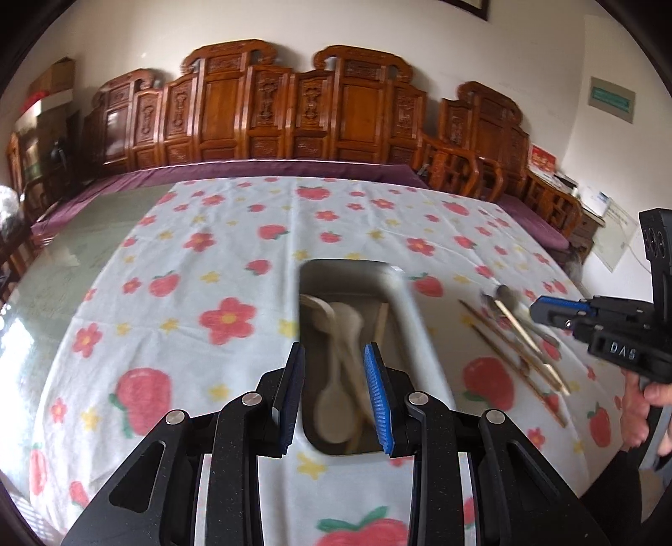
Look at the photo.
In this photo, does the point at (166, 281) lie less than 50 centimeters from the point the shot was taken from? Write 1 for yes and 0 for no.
1
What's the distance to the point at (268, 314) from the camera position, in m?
~0.295 meters
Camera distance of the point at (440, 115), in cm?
~111.7 centimeters
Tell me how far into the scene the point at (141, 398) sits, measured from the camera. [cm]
~18.8 centimeters
